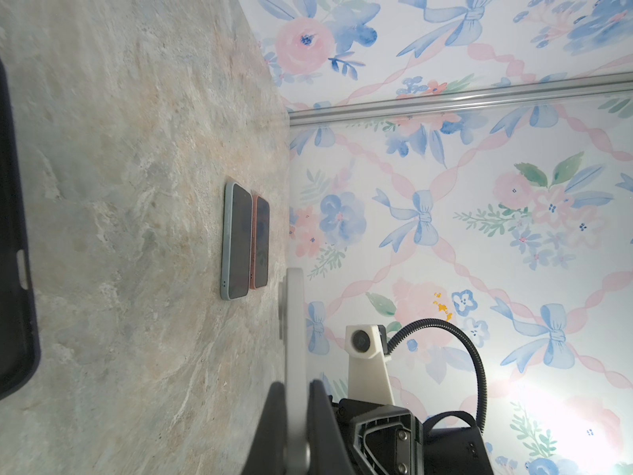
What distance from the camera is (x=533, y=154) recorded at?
73.0 cm

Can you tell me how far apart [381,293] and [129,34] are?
0.703m

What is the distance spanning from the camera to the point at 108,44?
0.176 metres

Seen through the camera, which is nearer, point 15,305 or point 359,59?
point 15,305

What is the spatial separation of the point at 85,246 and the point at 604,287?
0.977 metres

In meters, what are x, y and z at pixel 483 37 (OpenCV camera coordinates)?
(0.328, -0.370, 0.567)

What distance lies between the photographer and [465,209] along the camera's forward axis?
73.9cm

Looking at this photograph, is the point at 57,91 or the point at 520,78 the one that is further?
the point at 520,78

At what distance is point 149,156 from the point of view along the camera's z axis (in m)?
0.213

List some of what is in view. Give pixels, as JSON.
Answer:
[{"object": "phone", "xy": [295, 328]}]

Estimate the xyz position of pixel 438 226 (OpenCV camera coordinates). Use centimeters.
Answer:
(32.3, -2.6, 74.4)

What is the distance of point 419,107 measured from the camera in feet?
2.461

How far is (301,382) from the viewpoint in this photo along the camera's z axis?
0.084m

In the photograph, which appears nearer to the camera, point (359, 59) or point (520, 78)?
point (359, 59)

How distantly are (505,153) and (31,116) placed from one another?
89.3 cm

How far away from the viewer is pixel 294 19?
492 mm

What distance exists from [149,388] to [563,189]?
93.0cm

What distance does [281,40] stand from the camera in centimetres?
53.3
